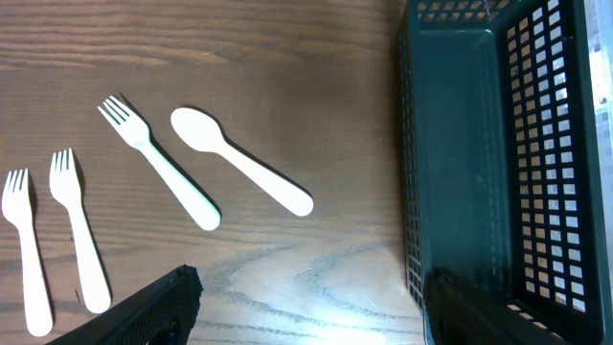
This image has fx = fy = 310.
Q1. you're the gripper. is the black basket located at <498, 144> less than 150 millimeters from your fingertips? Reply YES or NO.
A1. NO.

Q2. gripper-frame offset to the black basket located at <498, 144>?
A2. 185 millimeters right, then 35 millimeters down, then 213 millimeters forward.

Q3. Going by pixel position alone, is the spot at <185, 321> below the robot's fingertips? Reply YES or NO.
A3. YES.

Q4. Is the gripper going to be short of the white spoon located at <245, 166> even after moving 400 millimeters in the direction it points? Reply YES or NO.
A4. NO.

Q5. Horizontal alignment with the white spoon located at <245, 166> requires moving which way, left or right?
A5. Left.

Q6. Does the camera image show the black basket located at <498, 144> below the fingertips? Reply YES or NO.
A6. NO.

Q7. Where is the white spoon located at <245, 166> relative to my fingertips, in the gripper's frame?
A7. 61 millimeters left, then 55 millimeters down, then 204 millimeters forward.

